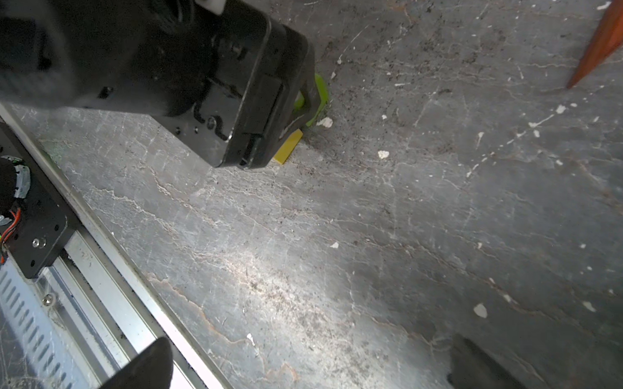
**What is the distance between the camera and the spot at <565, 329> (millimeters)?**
Roughly 159 millimeters.

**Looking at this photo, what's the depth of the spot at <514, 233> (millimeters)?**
Roughly 174 millimeters.

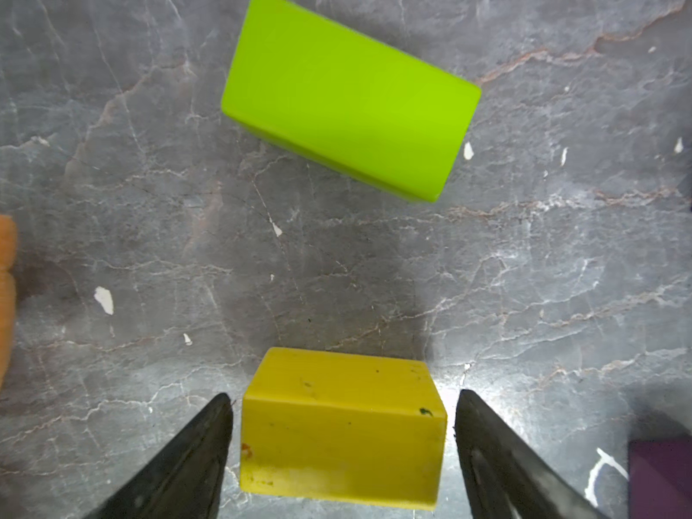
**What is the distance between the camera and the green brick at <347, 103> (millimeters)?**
Roughly 73 millimeters.

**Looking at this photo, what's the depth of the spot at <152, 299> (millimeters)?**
Roughly 108 millimeters.

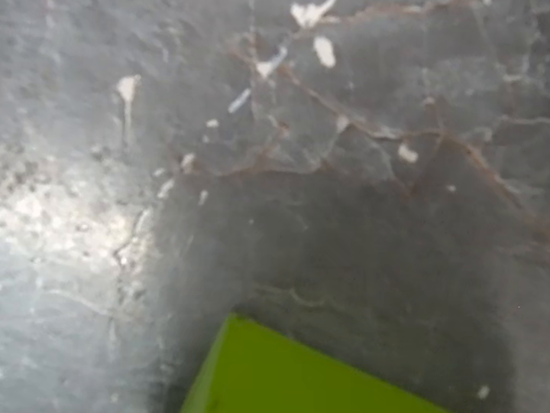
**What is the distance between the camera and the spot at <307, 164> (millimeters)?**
Roughly 86 millimeters.

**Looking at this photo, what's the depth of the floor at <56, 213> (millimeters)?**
Roughly 92 millimeters.

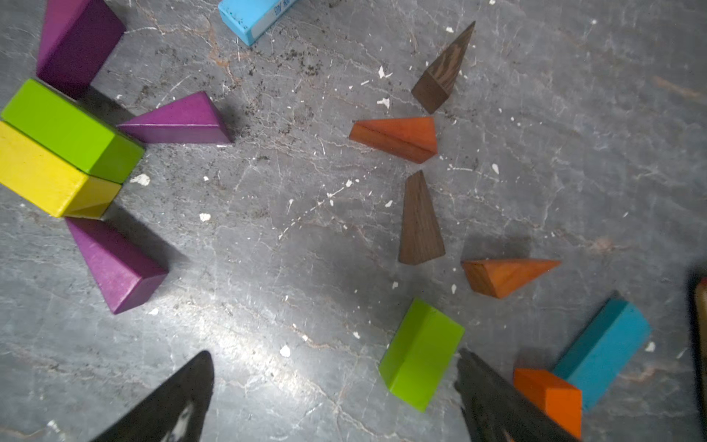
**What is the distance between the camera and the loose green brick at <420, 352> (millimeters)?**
Roughly 169 millimeters.

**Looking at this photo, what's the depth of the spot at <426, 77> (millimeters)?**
Roughly 187 millimeters.

